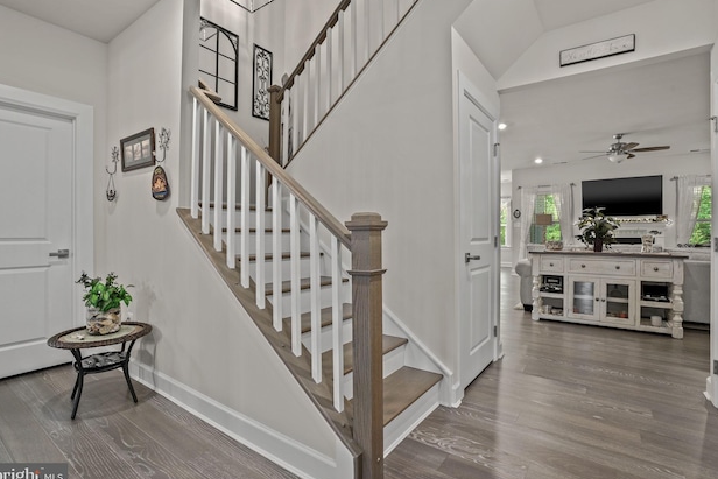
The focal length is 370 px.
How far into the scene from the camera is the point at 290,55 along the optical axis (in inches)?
172

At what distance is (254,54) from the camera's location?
3989mm

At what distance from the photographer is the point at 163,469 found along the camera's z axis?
67.2 inches

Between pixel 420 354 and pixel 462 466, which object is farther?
pixel 420 354

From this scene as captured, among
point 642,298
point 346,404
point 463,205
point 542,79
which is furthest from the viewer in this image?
point 642,298

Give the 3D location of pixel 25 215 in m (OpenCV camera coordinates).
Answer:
(-2.57, -0.19, 2.85)

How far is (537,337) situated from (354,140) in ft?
9.26

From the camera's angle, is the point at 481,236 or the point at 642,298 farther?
the point at 642,298

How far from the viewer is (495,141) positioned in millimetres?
3179

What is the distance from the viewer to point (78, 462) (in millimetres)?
1754

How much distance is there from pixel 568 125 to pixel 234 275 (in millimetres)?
5683

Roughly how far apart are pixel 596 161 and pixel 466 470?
8.79 meters

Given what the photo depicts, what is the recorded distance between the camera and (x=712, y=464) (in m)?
1.74

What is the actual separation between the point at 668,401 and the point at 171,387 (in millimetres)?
3225

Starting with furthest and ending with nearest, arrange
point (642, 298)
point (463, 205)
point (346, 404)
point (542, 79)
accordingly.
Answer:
point (642, 298), point (542, 79), point (463, 205), point (346, 404)

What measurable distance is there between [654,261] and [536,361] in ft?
6.87

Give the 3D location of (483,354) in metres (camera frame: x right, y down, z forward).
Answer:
(0.98, 0.91, 2.90)

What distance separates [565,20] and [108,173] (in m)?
3.98

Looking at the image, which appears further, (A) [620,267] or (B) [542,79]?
(A) [620,267]

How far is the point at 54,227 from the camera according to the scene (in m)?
3.00

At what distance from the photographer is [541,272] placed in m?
4.68

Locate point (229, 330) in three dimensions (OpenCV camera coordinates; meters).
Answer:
(-0.71, 0.49, 2.00)

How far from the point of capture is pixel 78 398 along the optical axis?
7.06 ft
